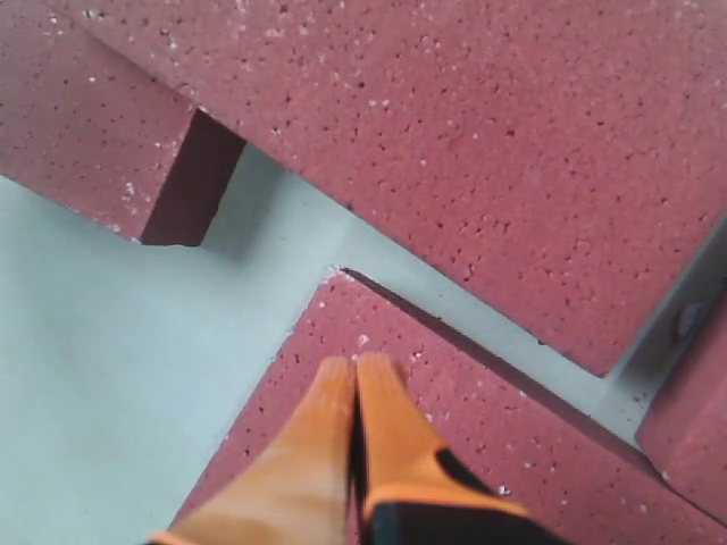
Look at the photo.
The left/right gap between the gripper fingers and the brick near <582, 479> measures 7 centimetres right.
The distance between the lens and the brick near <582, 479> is 18 centimetres.
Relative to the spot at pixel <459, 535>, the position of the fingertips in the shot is higher.
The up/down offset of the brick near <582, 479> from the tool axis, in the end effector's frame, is 6 centimetres down.
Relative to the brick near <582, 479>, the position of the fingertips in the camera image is higher.
